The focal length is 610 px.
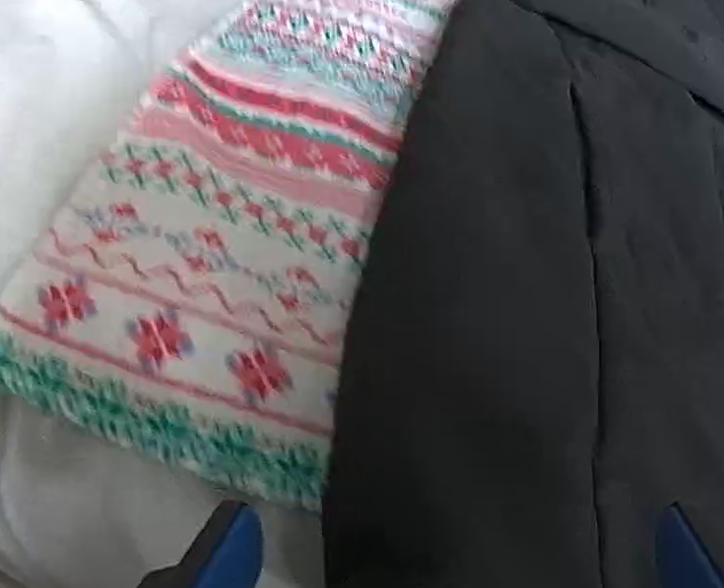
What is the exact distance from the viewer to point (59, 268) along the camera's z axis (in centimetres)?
17.3

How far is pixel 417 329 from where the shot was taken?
0.177m

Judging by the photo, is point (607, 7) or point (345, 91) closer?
point (345, 91)

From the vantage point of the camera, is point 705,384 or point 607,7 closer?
point 705,384

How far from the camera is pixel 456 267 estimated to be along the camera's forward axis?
193mm

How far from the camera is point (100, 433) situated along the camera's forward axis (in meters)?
0.152

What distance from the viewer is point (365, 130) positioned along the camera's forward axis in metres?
0.246

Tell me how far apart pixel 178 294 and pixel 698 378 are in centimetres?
17.9

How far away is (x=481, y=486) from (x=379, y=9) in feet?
0.906

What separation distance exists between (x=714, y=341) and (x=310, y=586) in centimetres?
17.6

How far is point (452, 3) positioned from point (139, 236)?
0.281 meters

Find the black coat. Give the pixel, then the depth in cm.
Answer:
(678, 286), 22.3 cm

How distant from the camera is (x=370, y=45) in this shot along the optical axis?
290 mm

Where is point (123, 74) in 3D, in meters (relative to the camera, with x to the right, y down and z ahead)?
(-0.104, -0.094, 0.235)

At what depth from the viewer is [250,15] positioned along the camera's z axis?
279 millimetres

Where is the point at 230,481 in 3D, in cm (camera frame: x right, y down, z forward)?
(-3.6, 4.9, 15.5)

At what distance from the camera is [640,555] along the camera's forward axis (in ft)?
0.471

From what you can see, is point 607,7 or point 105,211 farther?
point 607,7
